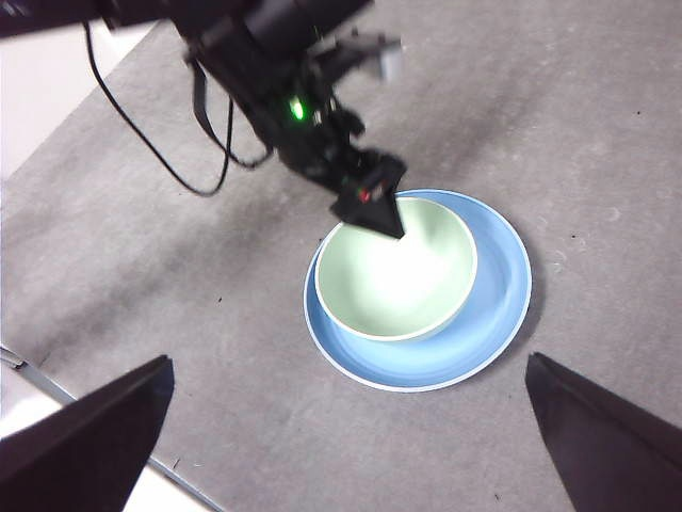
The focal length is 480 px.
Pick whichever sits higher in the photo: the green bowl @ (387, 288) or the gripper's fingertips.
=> the green bowl @ (387, 288)
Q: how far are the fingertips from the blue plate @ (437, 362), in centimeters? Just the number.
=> 28.5
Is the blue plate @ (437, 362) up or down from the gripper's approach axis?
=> down
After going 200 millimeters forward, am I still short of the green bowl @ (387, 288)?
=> yes
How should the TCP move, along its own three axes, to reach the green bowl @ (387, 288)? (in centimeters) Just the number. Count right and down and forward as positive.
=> (3.5, 11.7, 29.6)
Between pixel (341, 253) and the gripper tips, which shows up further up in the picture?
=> pixel (341, 253)
